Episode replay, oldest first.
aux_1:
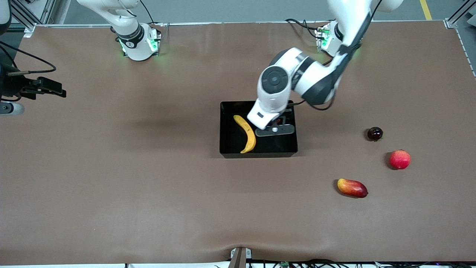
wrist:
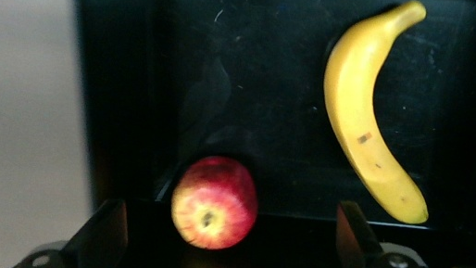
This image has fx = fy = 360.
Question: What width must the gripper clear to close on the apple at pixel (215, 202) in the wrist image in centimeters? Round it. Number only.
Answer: 7

